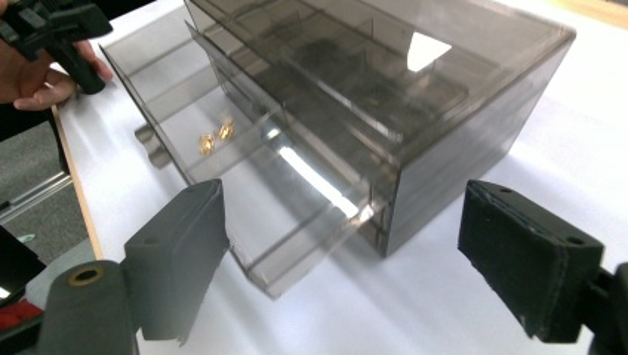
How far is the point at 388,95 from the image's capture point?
0.155m

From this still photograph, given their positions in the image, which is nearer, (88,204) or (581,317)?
(581,317)

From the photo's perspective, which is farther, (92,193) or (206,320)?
(92,193)

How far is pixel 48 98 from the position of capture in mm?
333

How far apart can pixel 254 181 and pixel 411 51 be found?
0.155m

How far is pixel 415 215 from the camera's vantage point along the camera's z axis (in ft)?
0.623

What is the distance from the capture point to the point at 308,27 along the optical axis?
19.7 cm

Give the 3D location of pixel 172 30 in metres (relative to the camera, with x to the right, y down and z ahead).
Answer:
(-0.114, -0.119, 0.260)

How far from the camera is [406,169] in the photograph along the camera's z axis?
0.135 m

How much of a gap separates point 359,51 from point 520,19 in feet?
0.303

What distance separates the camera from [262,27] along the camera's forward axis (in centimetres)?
20.3

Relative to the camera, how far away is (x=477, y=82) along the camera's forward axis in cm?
15.3

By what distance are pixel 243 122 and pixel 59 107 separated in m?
0.228

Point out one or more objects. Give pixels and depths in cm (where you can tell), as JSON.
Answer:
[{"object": "box", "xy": [385, 82], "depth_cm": 16.0}, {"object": "drawer", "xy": [222, 170]}]

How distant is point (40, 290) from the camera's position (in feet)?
1.144

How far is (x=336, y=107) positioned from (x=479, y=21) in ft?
0.333

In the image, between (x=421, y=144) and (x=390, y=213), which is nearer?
(x=421, y=144)

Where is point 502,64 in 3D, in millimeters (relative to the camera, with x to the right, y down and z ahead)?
(94, -56, 159)
